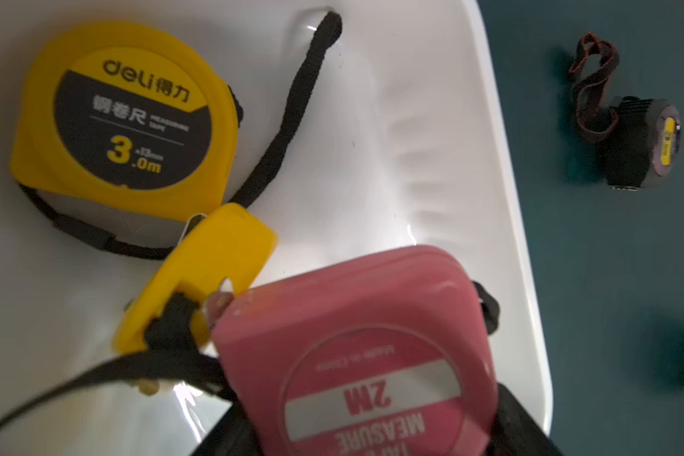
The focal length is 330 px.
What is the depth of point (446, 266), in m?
0.07
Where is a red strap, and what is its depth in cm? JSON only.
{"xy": [588, 91], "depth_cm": 24.0}
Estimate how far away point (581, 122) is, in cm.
24.1
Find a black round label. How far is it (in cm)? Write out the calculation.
Position in the image: (132, 139)
Endpoints: (115, 184), (139, 95)
Apparent size = sqrt((139 - 115)^2 + (184 - 95)^2) = 92 px
True size: about 2.6 cm
Depth = focal length * true size / apparent size = 330 * 2.6 / 92 = 9.3 cm
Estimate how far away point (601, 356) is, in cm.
30.1
